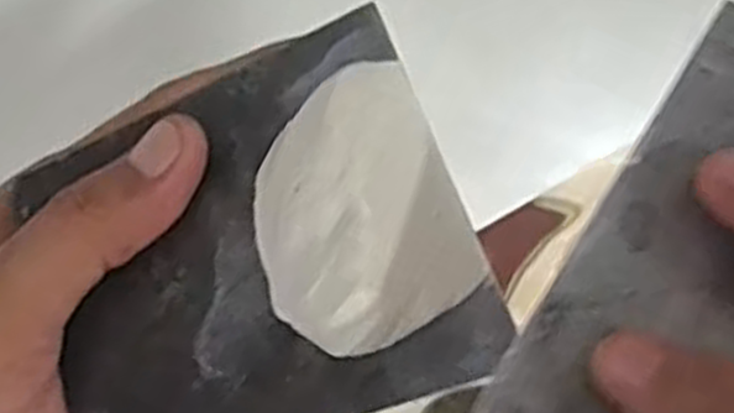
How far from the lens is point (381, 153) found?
0.22 m

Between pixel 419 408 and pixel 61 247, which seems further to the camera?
pixel 419 408

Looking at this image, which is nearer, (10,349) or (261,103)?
(10,349)

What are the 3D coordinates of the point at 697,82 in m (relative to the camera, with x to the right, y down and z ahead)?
(0.071, -0.027, 0.203)

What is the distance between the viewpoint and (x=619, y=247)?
0.619ft

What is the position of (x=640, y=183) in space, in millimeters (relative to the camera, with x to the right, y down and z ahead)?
(55, -4, 193)

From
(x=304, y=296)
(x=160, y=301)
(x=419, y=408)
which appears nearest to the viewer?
(x=304, y=296)

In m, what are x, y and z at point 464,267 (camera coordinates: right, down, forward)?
(0.022, 0.014, 0.224)

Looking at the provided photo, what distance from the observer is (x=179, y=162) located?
9.23 inches

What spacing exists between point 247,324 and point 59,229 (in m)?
0.05

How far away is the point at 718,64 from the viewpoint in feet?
0.67

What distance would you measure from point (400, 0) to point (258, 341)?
1.060 feet

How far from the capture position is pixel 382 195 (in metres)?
0.22

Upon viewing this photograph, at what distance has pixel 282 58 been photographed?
24.9cm

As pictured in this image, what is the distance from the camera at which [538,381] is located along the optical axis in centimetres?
18.0

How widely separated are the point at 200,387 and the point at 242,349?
0.01 m

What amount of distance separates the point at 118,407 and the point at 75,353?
0.63 inches

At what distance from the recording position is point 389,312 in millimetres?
211

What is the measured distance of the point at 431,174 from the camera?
9.03 inches

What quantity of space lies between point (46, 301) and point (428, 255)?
3.27 inches

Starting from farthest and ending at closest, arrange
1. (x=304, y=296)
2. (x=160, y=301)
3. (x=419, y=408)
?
(x=419, y=408)
(x=160, y=301)
(x=304, y=296)

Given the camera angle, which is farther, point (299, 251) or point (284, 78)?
point (284, 78)

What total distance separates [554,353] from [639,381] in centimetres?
1.9
